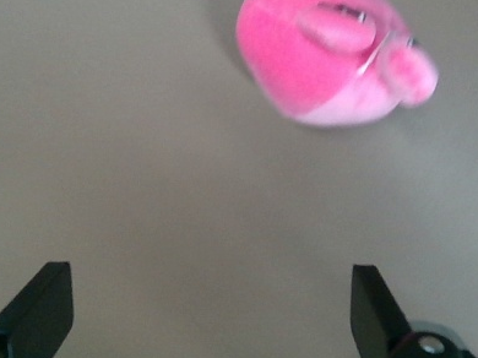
**Measure how far the pink toy at (335, 59) sits above or below the gripper's centerline in the wrist view.**
up by 0.086 metres

**The pink toy at (335, 59): how far in front of the fingers, along the direction the hand points?**
0.215 metres

**Compared with the jaws, is the pink toy at (335, 59) on the left or the right?**
right

